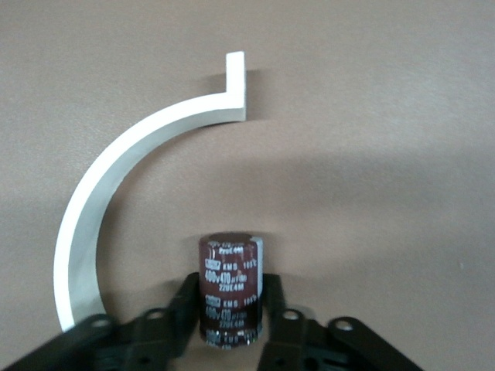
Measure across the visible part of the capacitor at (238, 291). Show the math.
Physical span ≈ 2.8 cm
Opposite edges: (199, 291), (261, 291)
Span in the image = 261 − 199 = 62 px
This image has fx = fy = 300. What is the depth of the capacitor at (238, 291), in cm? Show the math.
Depth = focal length × physical span / span in the image = 300 × 2.8 / 62 = 13.5 cm
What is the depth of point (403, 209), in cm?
15.7
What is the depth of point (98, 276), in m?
0.155
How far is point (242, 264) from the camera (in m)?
0.129
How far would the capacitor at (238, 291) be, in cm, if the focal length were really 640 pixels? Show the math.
Depth = focal length × physical span / span in the image = 640 × 2.8 / 62 = 28.9 cm
